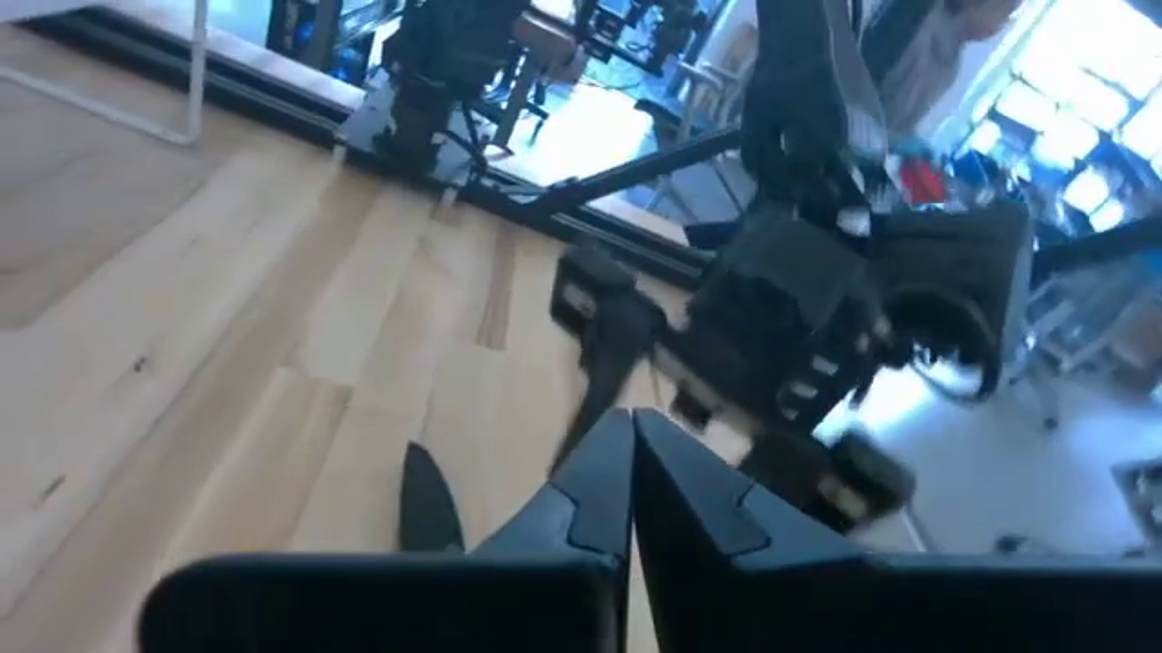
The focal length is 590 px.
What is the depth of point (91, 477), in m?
0.246
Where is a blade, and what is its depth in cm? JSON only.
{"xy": [429, 517], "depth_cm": 29.9}
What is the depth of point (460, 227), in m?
0.550
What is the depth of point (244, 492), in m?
0.270
